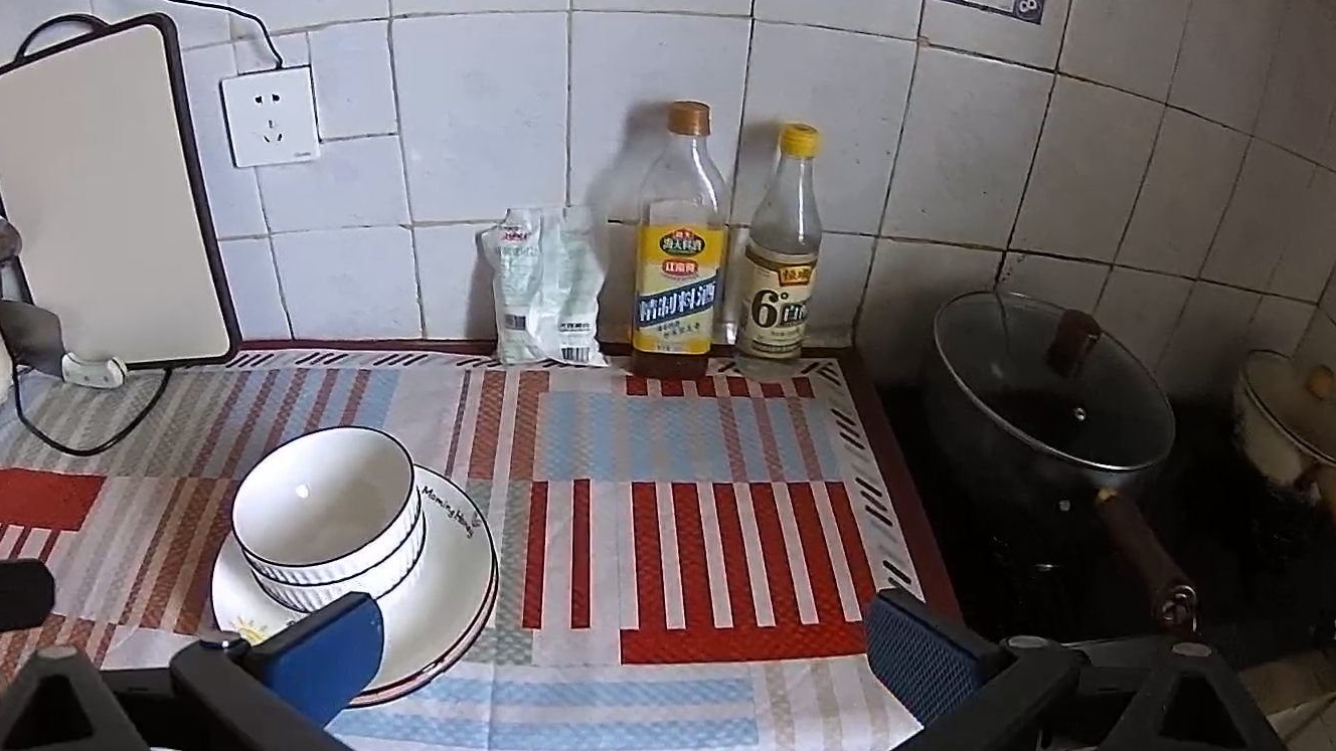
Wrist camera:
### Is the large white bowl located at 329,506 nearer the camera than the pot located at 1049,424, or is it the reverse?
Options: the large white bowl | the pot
the large white bowl

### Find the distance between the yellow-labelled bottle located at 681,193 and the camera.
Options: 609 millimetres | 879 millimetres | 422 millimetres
609 millimetres

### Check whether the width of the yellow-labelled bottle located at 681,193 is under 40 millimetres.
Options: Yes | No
No

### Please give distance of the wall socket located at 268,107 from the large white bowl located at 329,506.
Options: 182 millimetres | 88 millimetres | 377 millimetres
377 millimetres

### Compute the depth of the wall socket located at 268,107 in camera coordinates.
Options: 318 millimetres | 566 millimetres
566 millimetres

